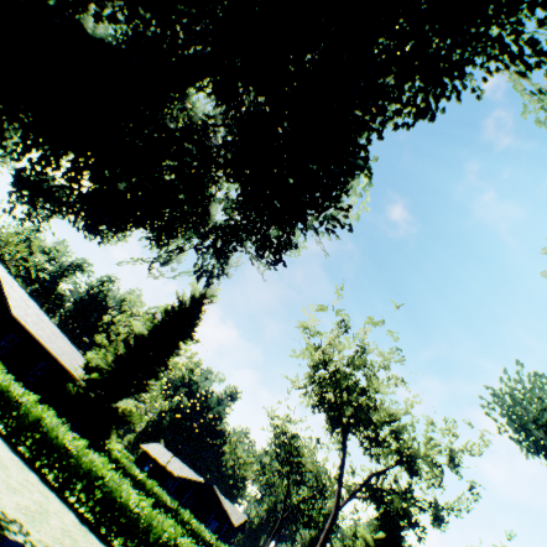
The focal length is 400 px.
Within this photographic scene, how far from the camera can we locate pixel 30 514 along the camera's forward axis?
12.6 metres

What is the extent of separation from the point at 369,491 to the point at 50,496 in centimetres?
2092

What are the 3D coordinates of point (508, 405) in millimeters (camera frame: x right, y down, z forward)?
(10398, 5786, 17315)

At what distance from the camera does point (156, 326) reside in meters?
41.4

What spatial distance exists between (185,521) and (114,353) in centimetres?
1753

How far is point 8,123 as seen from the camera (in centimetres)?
1929

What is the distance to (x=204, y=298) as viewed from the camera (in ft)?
146

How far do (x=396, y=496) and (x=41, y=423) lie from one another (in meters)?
27.6

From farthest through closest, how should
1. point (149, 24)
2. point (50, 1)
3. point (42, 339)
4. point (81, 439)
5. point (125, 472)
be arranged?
point (125, 472), point (42, 339), point (81, 439), point (50, 1), point (149, 24)

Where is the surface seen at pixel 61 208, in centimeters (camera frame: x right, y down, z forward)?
(-1119, -350, 2136)

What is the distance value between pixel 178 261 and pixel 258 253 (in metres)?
8.74

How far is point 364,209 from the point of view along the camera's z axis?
747 inches

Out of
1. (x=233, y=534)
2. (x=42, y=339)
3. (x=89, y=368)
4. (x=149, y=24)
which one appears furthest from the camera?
(x=233, y=534)

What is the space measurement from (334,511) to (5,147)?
98.1ft

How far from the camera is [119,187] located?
21563mm

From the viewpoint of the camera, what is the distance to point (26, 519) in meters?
12.0

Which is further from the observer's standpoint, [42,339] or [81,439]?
[42,339]

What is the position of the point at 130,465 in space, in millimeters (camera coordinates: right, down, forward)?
(-14777, 19932, 42781)

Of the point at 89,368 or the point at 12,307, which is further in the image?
the point at 89,368

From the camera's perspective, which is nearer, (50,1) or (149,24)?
(149,24)

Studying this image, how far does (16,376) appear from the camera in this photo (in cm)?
3389

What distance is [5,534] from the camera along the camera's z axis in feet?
32.7

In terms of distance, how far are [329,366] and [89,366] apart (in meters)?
22.4
